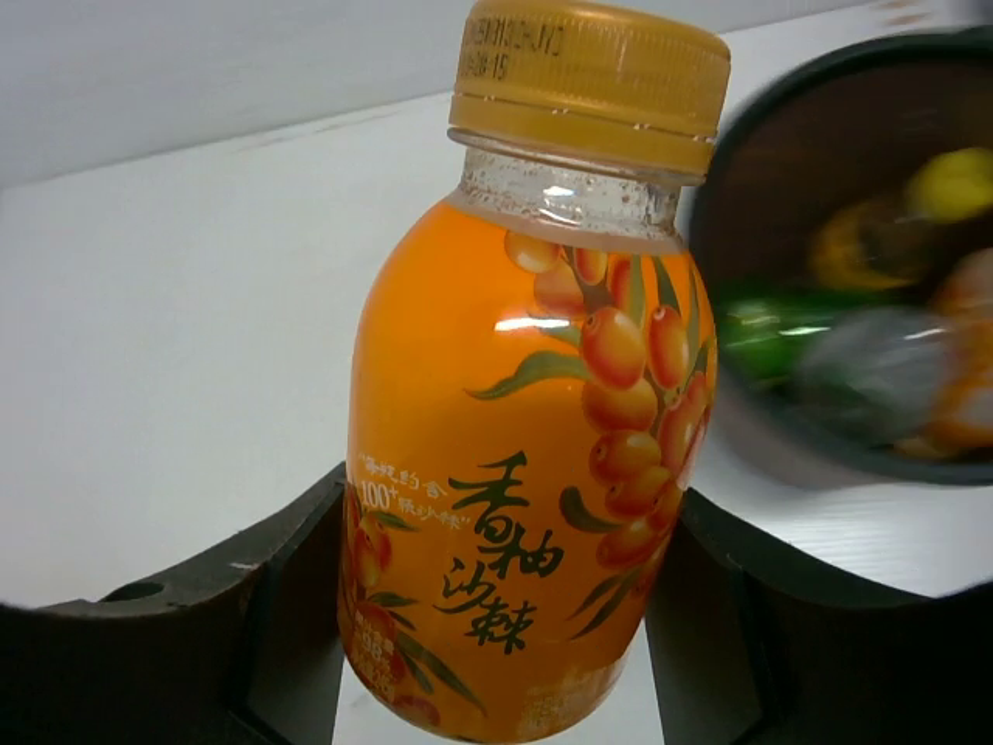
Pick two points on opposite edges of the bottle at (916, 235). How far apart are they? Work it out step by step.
Actual size ~ 4.4 cm
Endpoints: (891, 192), (932, 262)
Size in pixels = sqrt((932 - 891)**2 + (262 - 192)**2) = 81 px
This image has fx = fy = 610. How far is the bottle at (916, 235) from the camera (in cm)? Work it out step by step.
Distance from the camera = focal length * actual size / size in pixels = 610 * 4.4 / 81 = 33.1 cm
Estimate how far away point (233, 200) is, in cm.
67.4
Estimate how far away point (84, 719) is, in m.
0.05
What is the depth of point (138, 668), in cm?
5.4
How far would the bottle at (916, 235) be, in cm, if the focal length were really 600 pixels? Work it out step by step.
Distance from the camera = focal length * actual size / size in pixels = 600 * 4.4 / 81 = 32.6 cm
